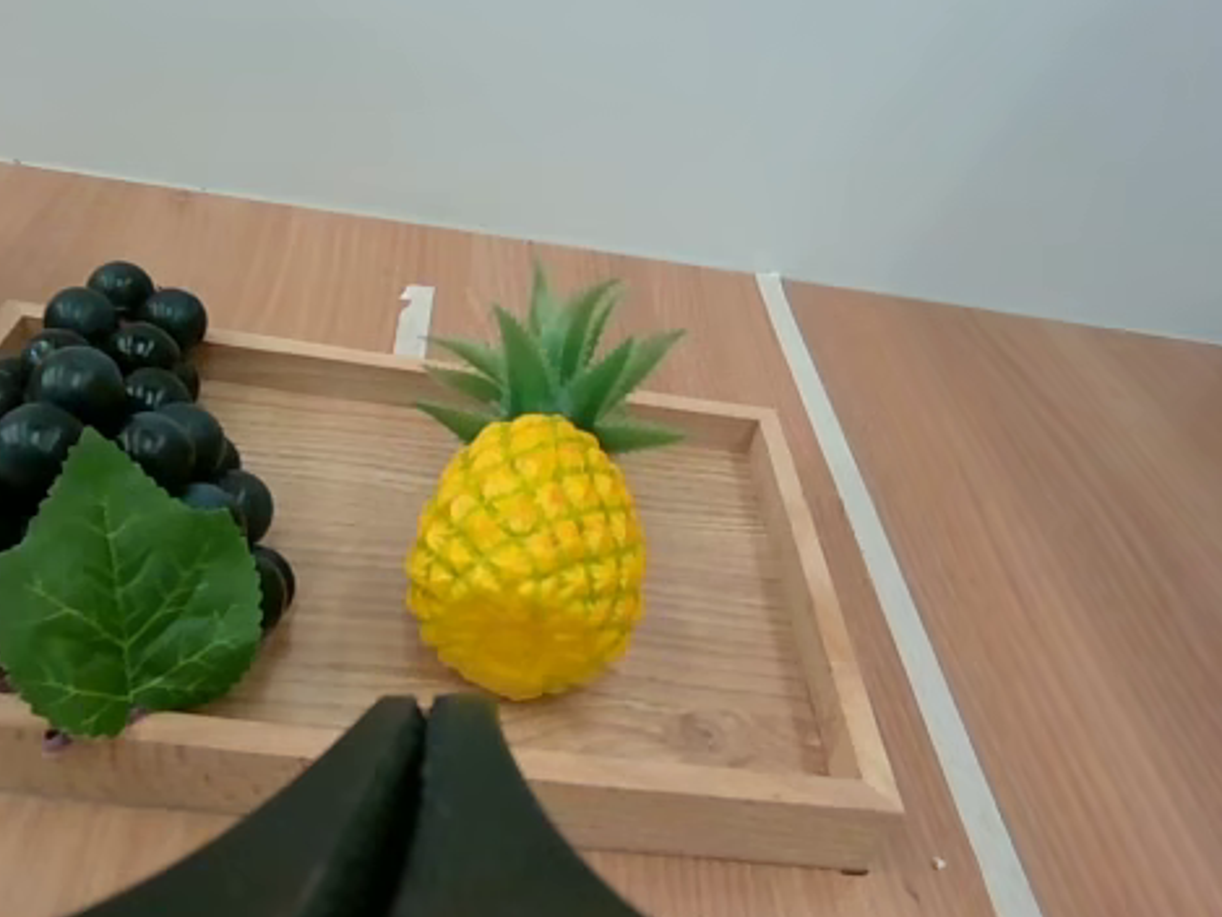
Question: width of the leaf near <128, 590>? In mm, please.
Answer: Roughly 53 mm.

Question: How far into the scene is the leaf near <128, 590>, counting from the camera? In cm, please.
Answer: Estimated at 21.0 cm.

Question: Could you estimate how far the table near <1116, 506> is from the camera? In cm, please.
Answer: Estimated at 38.9 cm.

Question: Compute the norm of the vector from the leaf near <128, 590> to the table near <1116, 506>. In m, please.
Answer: roughly 0.356 m

